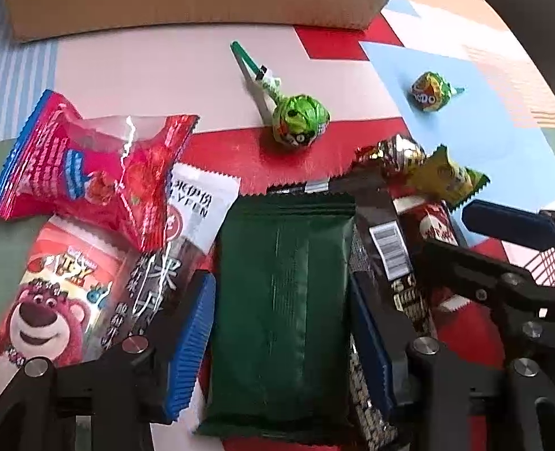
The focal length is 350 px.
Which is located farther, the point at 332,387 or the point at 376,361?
the point at 332,387

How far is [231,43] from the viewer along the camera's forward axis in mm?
172

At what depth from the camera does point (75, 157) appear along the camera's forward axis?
0.099 meters

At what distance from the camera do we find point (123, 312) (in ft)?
0.346

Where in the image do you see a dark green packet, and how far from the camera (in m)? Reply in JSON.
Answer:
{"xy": [280, 293], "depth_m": 0.114}

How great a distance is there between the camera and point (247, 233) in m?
0.123

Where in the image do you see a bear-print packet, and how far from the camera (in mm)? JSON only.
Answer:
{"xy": [47, 306], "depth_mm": 95}

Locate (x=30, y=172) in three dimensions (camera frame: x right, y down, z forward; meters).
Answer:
(-0.084, -0.016, 0.096)

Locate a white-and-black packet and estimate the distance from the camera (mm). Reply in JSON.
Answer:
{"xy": [183, 226], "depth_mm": 116}

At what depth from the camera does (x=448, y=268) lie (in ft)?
0.424

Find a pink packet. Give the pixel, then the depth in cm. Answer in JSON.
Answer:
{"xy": [92, 169], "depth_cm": 10.0}

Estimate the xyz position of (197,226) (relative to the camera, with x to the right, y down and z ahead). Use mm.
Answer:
(-28, 1, 119)

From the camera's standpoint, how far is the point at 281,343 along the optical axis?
10.8cm

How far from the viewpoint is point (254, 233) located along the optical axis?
0.123 metres

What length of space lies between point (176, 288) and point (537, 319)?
0.395ft

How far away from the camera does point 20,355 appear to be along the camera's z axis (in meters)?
0.085

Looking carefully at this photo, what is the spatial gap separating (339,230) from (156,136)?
0.241 feet

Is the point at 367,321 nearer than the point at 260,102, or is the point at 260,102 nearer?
the point at 367,321

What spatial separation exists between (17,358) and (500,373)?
0.140 m

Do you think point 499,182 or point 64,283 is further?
point 499,182

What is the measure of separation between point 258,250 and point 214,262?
0.062 ft
